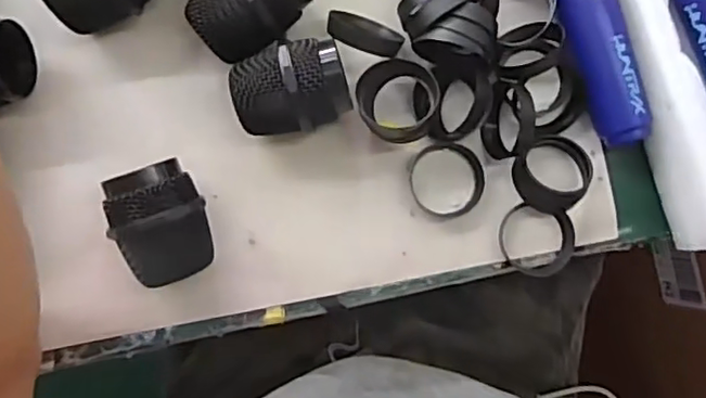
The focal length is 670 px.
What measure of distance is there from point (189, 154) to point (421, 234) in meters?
0.138

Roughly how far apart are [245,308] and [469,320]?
9.36 inches

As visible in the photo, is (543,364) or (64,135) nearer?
(64,135)

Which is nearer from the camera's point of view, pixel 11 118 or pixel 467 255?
pixel 11 118

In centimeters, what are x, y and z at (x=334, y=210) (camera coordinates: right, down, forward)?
(-1.0, 0.7, 38.2)

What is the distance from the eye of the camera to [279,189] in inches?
14.84

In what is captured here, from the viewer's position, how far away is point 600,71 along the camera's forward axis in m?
0.378

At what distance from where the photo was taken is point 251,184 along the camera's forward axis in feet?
1.227

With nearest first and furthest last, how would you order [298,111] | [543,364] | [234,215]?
1. [298,111]
2. [234,215]
3. [543,364]

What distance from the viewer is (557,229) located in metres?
0.392

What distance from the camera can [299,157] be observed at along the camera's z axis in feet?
1.242

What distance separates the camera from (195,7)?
345 millimetres

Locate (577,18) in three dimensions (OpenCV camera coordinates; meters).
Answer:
(0.128, -0.103, 0.377)

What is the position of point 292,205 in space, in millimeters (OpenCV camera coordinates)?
(-34, 4, 378)

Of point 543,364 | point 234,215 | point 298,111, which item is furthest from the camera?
point 543,364

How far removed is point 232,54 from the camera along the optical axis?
35.2 centimetres

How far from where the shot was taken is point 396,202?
38.4cm

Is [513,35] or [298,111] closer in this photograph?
[298,111]

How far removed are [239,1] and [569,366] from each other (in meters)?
0.398

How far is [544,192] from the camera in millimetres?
380

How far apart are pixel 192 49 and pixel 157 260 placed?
121mm

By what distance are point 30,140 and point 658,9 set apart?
0.345m

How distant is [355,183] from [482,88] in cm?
8.9
